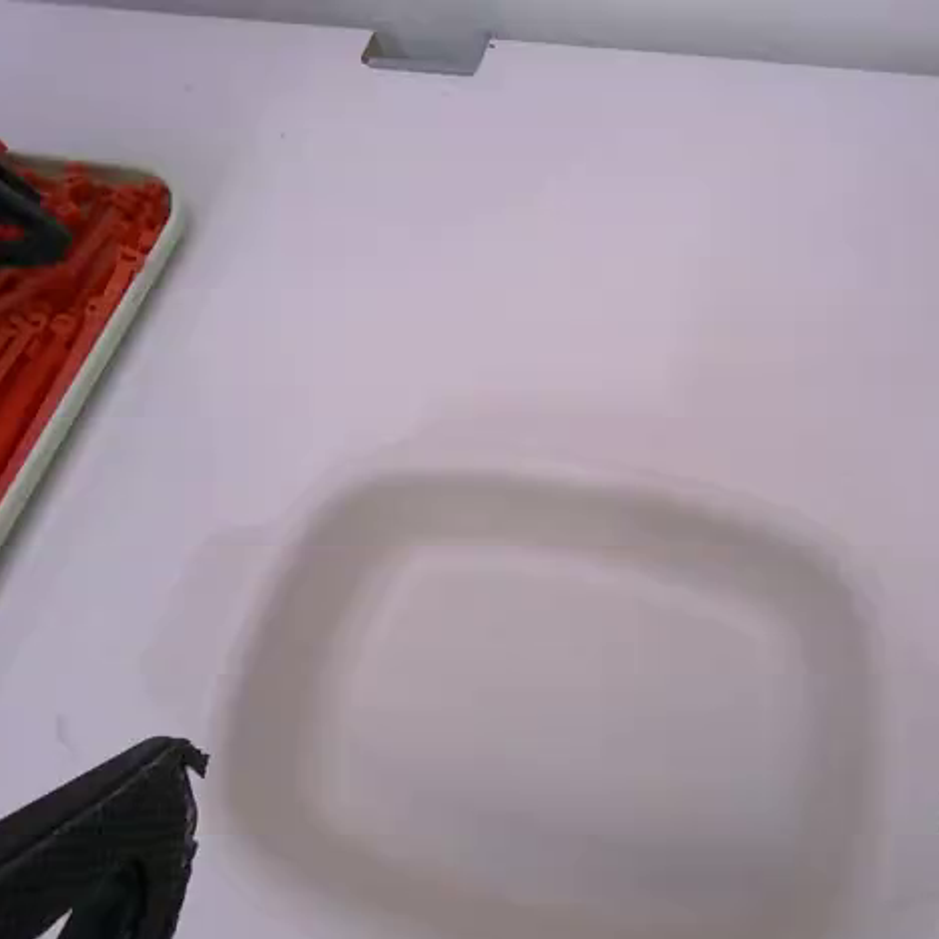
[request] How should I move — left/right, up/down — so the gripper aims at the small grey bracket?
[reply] 66 millimeters left; 98 millimeters up
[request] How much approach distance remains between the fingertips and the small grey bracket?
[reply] 416 millimeters
